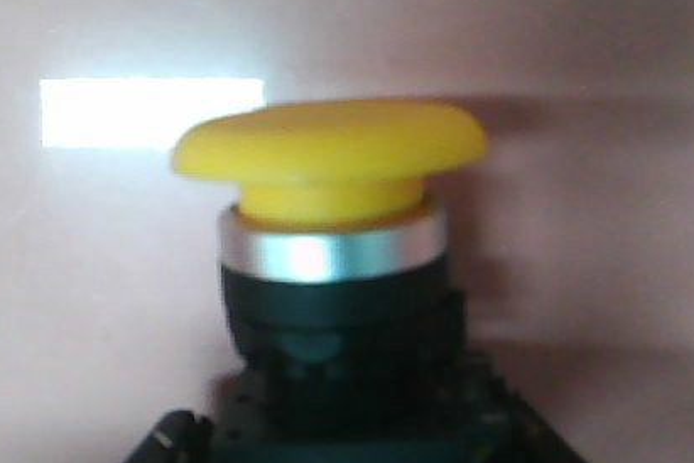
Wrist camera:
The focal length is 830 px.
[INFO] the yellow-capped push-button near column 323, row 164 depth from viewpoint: 3.4in
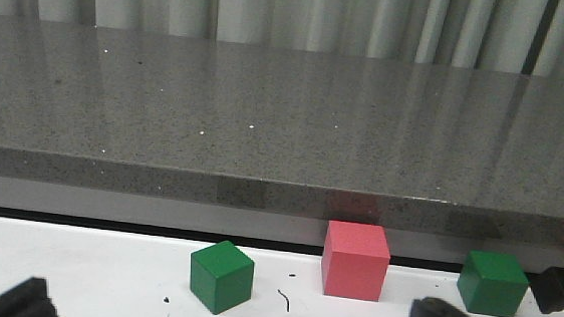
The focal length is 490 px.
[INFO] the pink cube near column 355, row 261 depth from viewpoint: 20.1in
